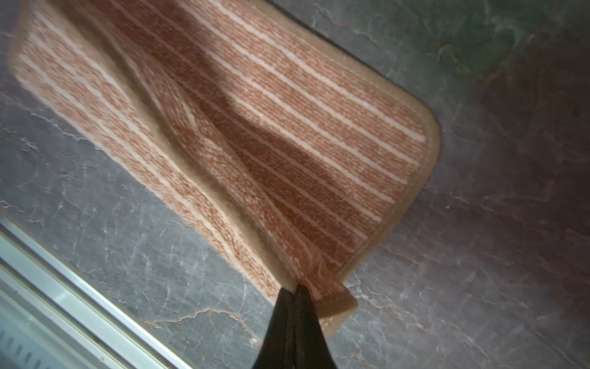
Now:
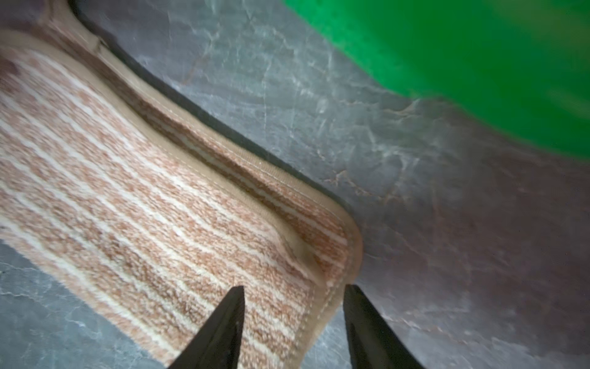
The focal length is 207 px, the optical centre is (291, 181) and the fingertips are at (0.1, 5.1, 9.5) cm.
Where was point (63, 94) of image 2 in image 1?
out of view
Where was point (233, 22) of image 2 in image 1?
out of view
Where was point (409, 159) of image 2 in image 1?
[523, 34]
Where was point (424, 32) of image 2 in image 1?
out of view
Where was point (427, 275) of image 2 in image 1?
[514, 162]
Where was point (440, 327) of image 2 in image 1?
[516, 213]
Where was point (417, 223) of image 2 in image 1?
[516, 106]
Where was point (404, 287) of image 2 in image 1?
[488, 173]
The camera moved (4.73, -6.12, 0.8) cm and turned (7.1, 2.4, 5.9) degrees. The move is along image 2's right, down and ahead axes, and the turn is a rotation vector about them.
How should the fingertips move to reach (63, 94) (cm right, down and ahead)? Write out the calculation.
Same point in image 1: out of view, so can't triangulate
Depth by eye ≈ 13.2 cm
Right of the camera ≈ -14.6 cm
Down from the camera ≈ -5.2 cm
Offset = (right, down, depth) - fingertips = (-14.6, -5.2, 13.2) - (0.1, 5.1, 9.5) = (-14.7, -10.3, 3.7) cm
Between the fingers? no
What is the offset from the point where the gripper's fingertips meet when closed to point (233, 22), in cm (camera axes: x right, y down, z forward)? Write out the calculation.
Same point in image 1: out of view, so can't triangulate
Depth by eye ≈ 12.5 cm
Right of the camera ≈ -3.5 cm
Down from the camera ≈ -9.0 cm
Offset = (right, down, depth) - fingertips = (-3.5, -9.0, 12.5) - (0.1, 5.1, 9.5) = (-3.6, -14.1, 3.0) cm
Between the fingers? no
